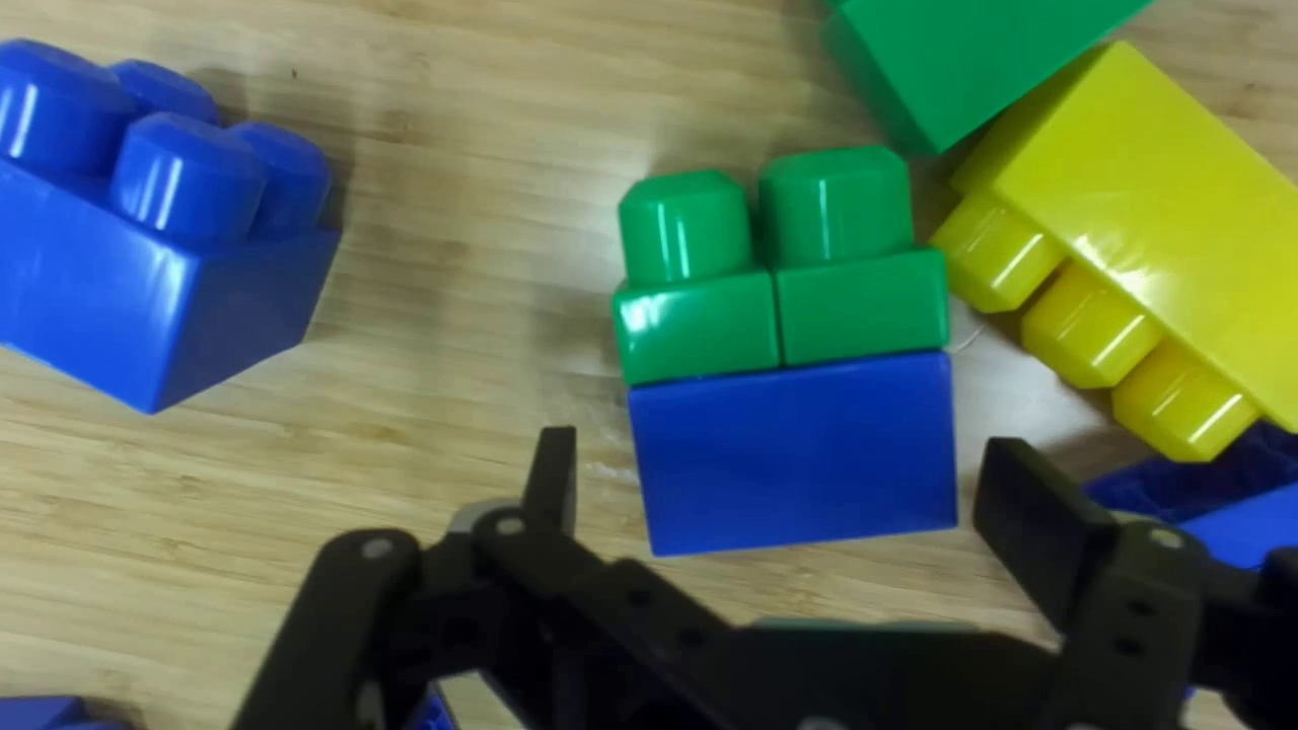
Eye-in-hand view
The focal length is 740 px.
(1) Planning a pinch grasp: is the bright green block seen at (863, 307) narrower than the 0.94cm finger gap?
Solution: no
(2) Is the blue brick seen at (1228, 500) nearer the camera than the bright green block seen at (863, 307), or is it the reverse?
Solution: The bright green block is closest.
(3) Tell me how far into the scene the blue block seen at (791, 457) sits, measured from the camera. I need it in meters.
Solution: I'd say 0.156m.
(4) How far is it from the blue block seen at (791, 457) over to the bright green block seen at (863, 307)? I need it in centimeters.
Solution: About 3.4cm, straight-line.
